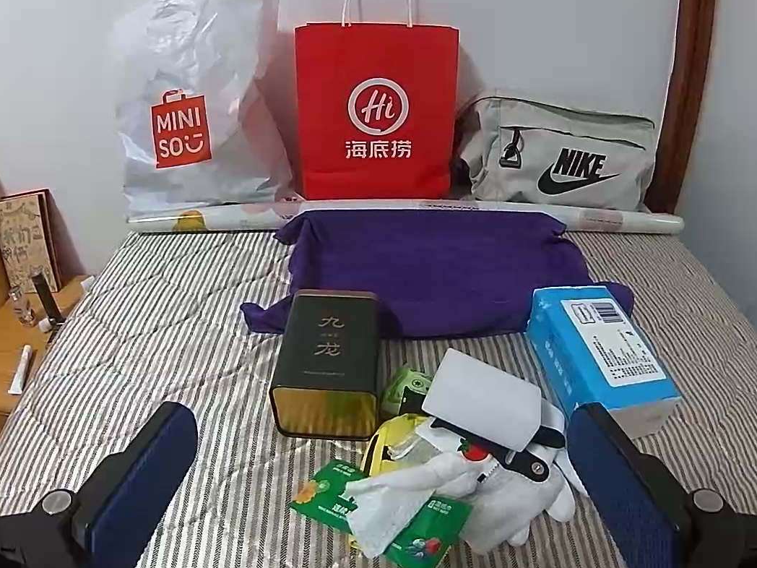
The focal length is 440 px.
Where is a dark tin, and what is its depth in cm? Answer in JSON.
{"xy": [328, 363], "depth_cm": 32.4}
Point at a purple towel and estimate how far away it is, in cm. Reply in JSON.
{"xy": [427, 269], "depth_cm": 53.8}
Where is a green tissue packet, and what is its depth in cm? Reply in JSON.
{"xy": [432, 539], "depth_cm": 23.5}
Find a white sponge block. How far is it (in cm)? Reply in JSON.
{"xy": [485, 399], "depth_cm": 29.1}
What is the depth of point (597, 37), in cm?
65.3
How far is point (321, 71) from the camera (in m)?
0.560
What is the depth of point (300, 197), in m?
0.673
